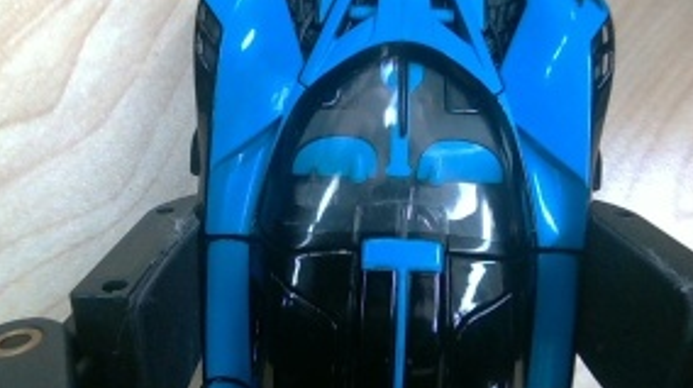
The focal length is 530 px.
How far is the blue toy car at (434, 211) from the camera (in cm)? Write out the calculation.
True size: about 5.8 cm
Edges: (203, 211), (586, 211)
Size in the image = 586 - 203 = 383 px
Distance from the camera = focal length * true size / size in the image = 530 * 5.8 / 383 = 8.0 cm
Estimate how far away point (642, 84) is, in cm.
12.1
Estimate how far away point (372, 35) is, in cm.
7.8
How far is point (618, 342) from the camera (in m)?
0.076
